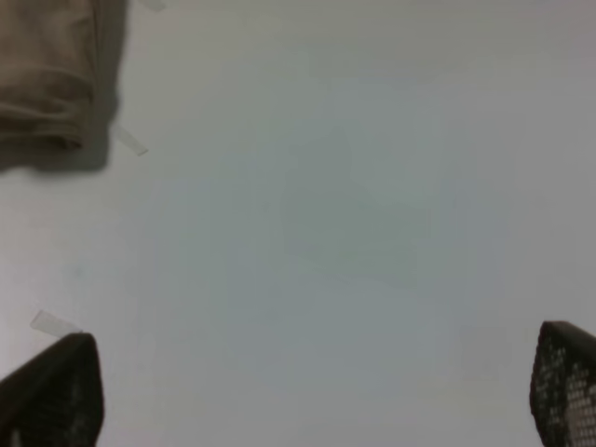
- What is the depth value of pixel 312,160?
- It's 16.3 in away.
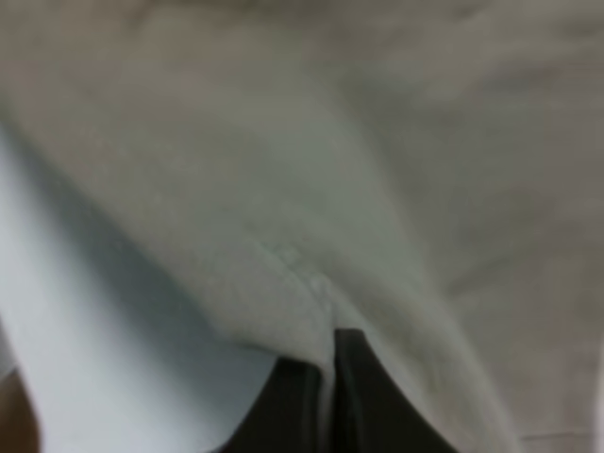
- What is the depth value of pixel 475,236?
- It's 8.7 in away.
